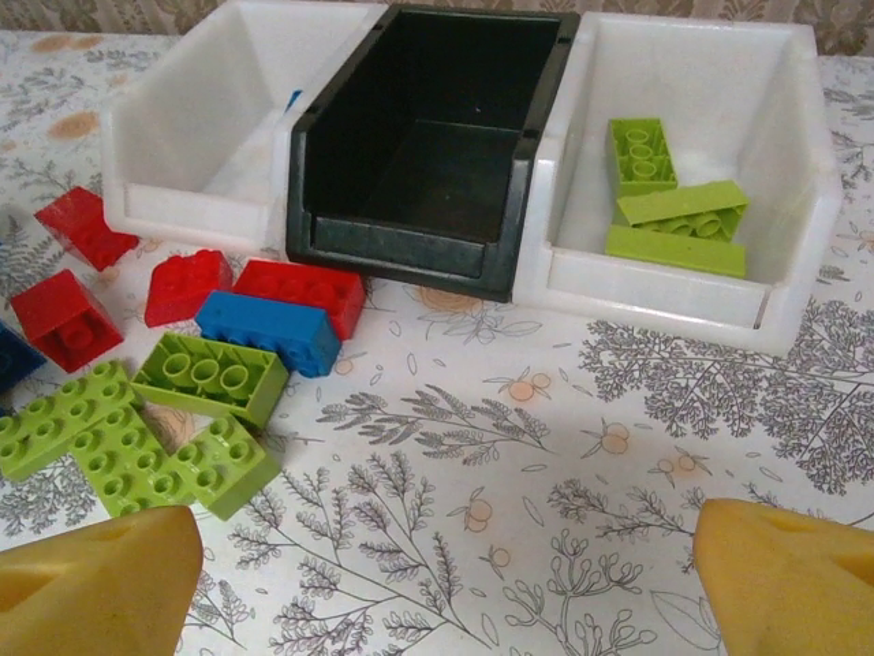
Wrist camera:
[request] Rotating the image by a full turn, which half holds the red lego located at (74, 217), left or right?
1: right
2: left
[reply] 2
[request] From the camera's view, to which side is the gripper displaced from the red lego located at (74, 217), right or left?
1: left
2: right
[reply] 2
